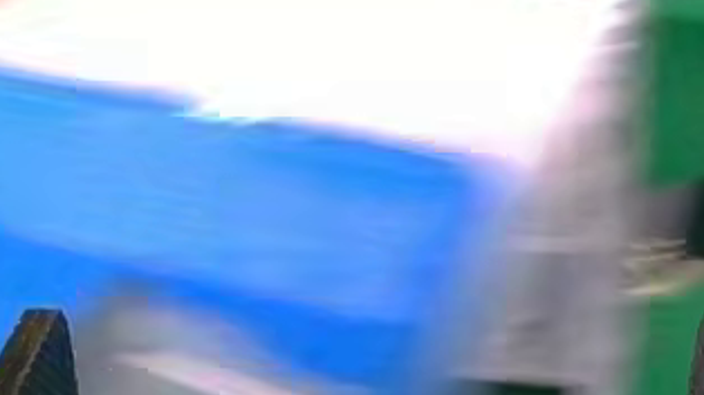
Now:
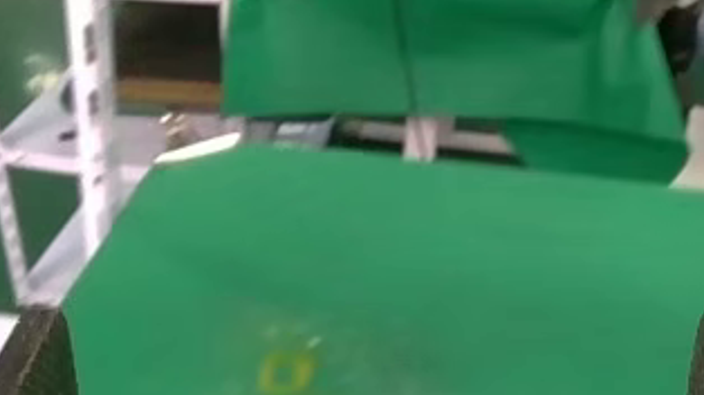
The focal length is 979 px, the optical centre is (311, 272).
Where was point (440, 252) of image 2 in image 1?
out of view
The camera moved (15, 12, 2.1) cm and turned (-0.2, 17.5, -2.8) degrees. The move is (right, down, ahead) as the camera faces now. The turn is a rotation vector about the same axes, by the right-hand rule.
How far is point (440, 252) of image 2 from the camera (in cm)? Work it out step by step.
Match in image 1: out of view, so can't triangulate
Depth ≈ 72.0 cm
